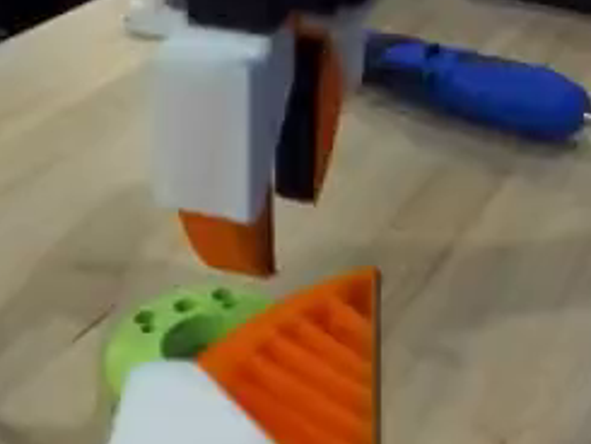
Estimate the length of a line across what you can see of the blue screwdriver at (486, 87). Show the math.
Physical size ~ 4.5 cm
Endpoints: (479, 125), (493, 59)
Size in the image = sqrt((493 - 479)**2 + (125 - 59)**2) = 67 px
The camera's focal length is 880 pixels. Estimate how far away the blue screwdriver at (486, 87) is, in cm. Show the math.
Distance = focal length * physical size / size in the image = 880 * 4.5 / 67 = 59.1 cm
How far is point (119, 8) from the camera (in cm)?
81.2
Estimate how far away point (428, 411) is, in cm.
39.6
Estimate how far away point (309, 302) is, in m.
0.174
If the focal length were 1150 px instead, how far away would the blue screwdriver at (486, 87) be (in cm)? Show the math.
Distance = focal length * physical size / size in the image = 1150 * 4.5 / 67 = 77.2 cm
